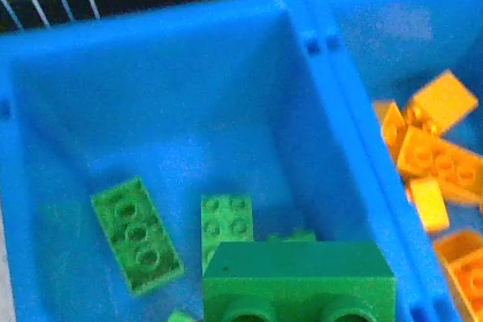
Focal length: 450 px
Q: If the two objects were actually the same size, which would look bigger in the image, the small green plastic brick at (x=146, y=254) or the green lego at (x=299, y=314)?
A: the green lego
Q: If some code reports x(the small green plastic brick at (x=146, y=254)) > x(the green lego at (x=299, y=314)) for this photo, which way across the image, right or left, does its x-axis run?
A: left
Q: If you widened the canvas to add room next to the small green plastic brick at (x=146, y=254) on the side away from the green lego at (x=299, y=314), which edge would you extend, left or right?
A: left
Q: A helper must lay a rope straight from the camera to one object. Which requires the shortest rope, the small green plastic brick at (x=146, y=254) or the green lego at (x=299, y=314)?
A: the green lego
